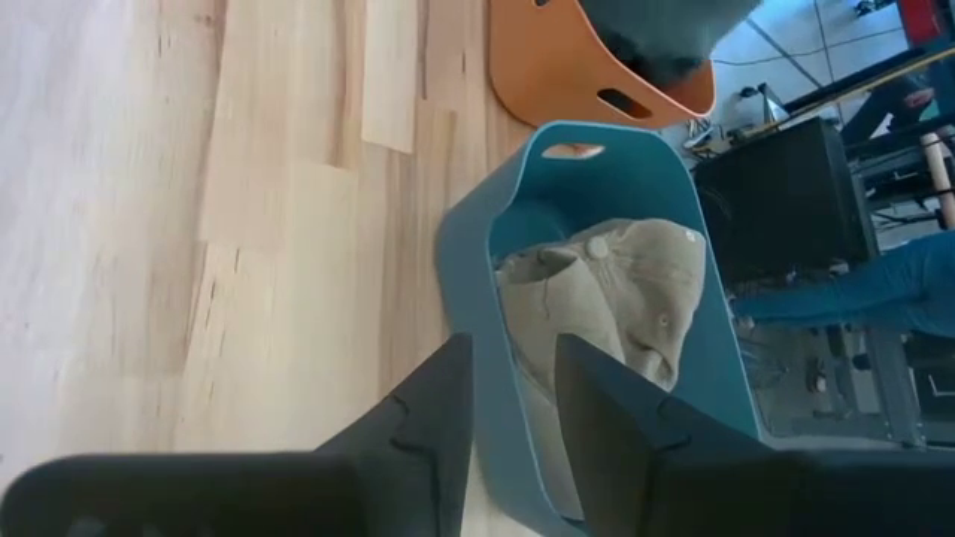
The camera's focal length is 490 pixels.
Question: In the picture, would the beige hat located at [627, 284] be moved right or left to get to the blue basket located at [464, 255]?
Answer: Left

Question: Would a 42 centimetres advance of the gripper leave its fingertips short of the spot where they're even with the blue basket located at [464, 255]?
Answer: No

